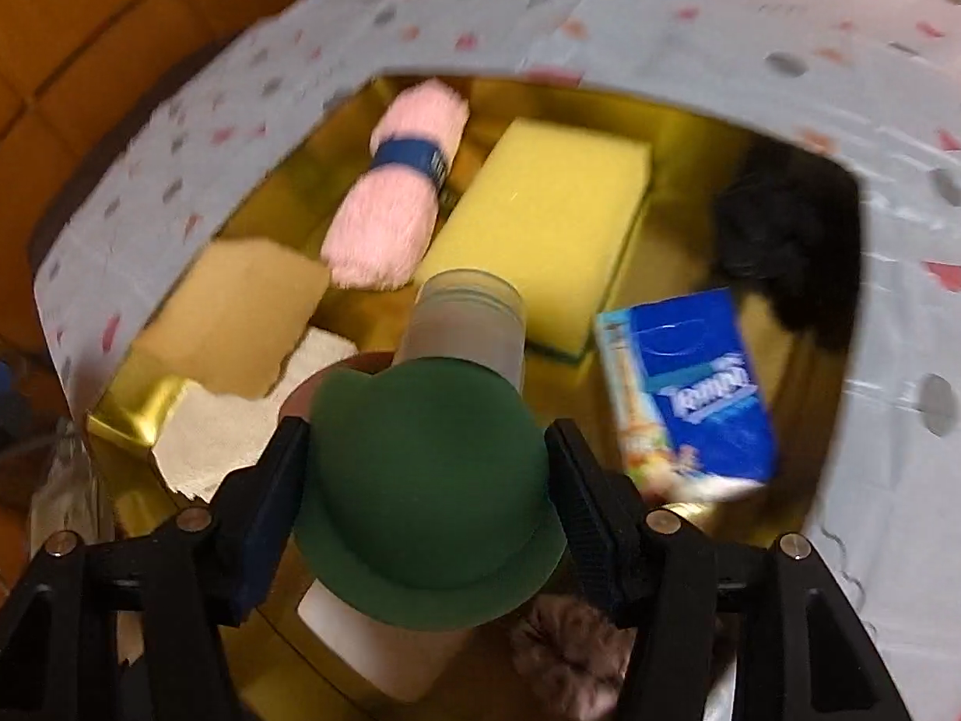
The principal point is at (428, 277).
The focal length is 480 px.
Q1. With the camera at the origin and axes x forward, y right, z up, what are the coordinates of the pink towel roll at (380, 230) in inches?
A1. (8.3, -0.8, 1.2)

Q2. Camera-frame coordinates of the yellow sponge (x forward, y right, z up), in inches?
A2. (7.3, 1.8, 1.3)

